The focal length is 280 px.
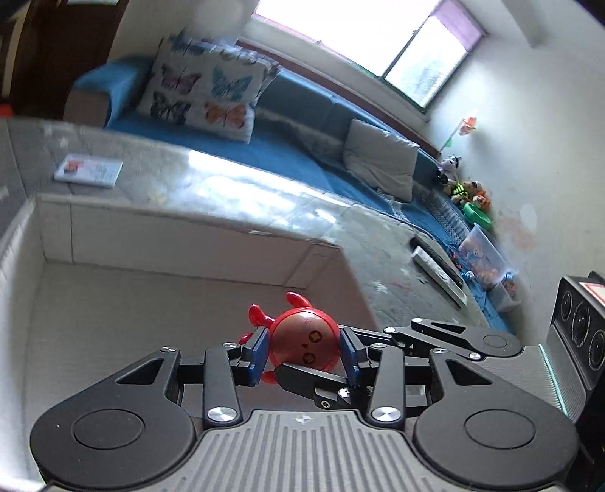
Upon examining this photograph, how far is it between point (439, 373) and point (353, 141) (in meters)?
1.89

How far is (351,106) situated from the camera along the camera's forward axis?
5.513ft

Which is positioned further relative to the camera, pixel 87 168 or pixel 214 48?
pixel 214 48

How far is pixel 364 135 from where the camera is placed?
1.70 meters

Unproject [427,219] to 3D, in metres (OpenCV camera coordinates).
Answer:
(0.896, -0.337, 1.898)

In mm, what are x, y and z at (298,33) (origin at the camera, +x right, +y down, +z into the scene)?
(-54, -1894, 1712)

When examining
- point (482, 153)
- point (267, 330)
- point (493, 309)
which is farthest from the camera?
point (482, 153)

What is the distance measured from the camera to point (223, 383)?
0.247ft

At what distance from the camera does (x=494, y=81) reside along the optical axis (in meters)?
1.75

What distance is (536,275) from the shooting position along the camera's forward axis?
1.48 metres

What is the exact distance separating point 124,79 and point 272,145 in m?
0.85

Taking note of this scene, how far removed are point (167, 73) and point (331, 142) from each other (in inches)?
44.01

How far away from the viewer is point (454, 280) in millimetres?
549

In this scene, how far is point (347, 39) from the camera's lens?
1.89 metres

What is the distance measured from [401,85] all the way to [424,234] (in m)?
2.49

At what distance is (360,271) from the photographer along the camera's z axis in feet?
1.27

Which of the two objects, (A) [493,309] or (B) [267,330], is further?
(A) [493,309]

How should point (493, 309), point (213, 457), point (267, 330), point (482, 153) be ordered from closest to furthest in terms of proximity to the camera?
point (213, 457), point (267, 330), point (493, 309), point (482, 153)

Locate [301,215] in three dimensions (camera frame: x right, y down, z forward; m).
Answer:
(-0.005, -0.074, 0.407)

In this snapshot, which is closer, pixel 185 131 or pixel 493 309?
pixel 185 131

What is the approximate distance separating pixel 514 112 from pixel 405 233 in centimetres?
225.1

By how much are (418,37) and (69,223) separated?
3.08 meters

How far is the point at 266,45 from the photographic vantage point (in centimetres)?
167.7
